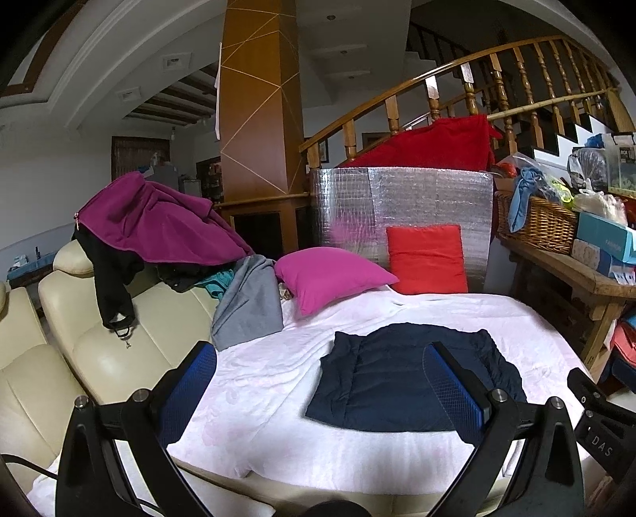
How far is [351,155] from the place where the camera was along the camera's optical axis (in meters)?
1.228

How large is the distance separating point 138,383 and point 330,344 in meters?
0.575

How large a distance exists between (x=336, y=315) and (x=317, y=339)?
0.158 m

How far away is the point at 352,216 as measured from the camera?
1.277 m

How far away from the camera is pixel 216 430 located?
424mm

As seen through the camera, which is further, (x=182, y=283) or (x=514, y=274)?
(x=514, y=274)

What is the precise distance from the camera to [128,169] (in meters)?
3.150

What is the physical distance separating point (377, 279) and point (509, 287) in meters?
0.992

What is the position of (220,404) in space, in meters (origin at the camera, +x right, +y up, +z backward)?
(-0.236, -0.323, -0.503)

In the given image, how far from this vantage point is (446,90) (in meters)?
2.594

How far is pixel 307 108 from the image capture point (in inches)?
149.53

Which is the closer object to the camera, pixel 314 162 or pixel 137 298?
pixel 137 298

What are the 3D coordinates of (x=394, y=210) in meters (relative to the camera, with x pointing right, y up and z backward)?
(0.408, 0.328, -1.213)

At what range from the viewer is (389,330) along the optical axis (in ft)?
1.993

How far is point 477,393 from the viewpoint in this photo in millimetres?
67

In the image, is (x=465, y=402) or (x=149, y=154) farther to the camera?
(x=149, y=154)

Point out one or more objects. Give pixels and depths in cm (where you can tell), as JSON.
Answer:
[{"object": "red cushion", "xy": [427, 258], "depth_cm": 109.7}, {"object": "magenta pillow", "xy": [326, 276], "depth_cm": 84.2}, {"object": "magenta jacket", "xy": [159, 222], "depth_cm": 64.0}, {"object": "cream sofa", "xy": [99, 358]}, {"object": "pink blanket", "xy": [246, 394], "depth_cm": 53.9}, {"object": "dark navy garment", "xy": [397, 381], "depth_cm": 47.8}]

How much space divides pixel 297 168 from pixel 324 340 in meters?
0.932
